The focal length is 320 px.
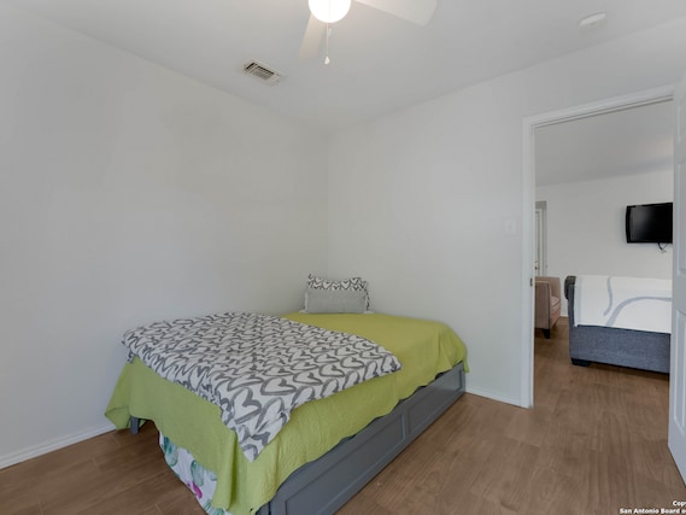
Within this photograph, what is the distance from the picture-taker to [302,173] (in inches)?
130

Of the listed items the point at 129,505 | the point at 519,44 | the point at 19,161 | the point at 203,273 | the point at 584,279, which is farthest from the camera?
the point at 584,279

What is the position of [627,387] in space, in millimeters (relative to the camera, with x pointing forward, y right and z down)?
(2629, 2309, 1058)

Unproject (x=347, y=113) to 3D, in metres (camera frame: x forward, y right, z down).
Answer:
(3.04, 0.04, -1.37)

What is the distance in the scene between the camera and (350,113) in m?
3.04

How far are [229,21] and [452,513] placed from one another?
2.73 metres

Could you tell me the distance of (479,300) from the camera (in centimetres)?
254

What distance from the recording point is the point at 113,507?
4.64 ft

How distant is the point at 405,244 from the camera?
2.95m

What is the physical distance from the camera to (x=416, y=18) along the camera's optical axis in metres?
1.62

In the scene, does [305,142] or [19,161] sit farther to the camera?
[305,142]

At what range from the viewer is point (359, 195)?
328 centimetres

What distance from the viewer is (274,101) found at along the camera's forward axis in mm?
2787

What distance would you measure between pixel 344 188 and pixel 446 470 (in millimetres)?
2606

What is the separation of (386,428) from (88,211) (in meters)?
2.17

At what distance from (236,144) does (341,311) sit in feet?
5.65

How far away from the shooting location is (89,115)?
1.93 m

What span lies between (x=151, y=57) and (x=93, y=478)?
253cm

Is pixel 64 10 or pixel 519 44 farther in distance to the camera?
pixel 519 44

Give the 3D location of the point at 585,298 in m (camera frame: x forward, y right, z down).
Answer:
(3.07, 2.30, 0.39)

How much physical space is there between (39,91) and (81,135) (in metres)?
0.27

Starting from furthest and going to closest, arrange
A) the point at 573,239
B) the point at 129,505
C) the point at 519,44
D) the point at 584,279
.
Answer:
1. the point at 573,239
2. the point at 584,279
3. the point at 519,44
4. the point at 129,505
